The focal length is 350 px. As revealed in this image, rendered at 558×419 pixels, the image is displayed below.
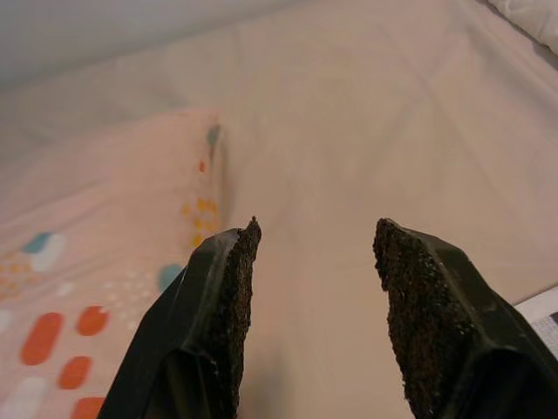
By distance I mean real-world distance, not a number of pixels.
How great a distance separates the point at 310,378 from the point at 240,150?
1.118 feet

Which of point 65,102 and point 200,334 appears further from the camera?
point 65,102

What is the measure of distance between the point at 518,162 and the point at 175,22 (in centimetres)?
74.9

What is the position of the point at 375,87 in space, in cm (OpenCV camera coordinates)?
(15.5, -19.1, 56.5)

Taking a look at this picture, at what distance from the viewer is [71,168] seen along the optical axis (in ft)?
1.273

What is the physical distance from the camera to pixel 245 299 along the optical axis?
9.1cm

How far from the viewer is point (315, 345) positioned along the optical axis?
1.182 ft

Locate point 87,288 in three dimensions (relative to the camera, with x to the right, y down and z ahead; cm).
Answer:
(-15.2, 6.5, 27.7)

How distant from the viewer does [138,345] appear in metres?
0.063

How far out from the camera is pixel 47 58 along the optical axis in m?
0.824

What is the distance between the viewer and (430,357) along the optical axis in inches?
2.79

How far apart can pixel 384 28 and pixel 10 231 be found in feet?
2.177

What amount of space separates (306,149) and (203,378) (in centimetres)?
47.7

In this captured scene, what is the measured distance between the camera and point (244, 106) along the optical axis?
61.4 cm

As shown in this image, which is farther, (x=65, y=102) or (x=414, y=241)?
(x=65, y=102)

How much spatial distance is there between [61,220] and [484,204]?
1.465ft

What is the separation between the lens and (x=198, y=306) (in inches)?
2.56

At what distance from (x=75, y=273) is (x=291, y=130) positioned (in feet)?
1.210

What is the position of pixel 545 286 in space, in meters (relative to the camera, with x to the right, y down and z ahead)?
(0.256, 0.077, 0.337)

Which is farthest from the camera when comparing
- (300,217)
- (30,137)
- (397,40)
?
(30,137)

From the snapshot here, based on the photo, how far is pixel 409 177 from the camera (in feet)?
1.480

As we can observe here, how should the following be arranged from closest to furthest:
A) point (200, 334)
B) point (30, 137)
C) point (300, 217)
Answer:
point (200, 334) → point (300, 217) → point (30, 137)

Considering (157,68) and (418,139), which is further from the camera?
(157,68)
